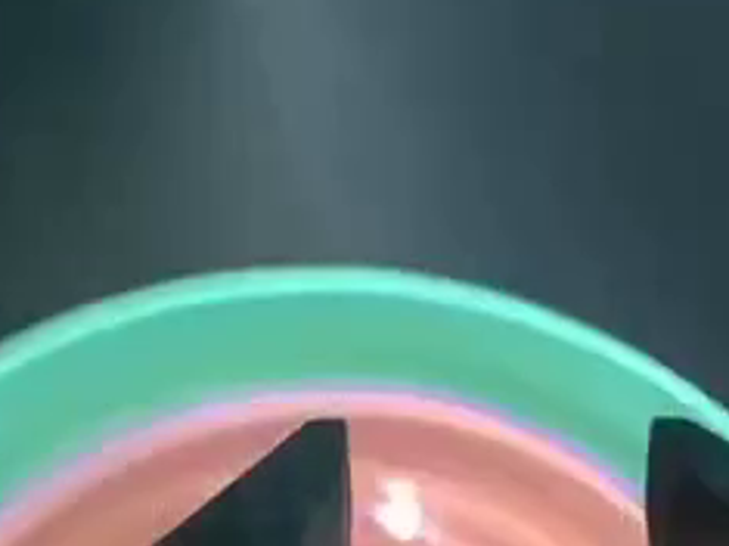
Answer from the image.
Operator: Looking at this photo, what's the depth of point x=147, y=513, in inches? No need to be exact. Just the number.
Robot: 8
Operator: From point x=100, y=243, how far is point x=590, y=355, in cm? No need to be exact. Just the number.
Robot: 13
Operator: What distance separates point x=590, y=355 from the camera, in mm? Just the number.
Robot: 222
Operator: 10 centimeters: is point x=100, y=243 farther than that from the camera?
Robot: Yes
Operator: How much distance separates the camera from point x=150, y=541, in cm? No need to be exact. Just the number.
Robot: 20
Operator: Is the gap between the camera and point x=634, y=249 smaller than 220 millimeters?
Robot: No
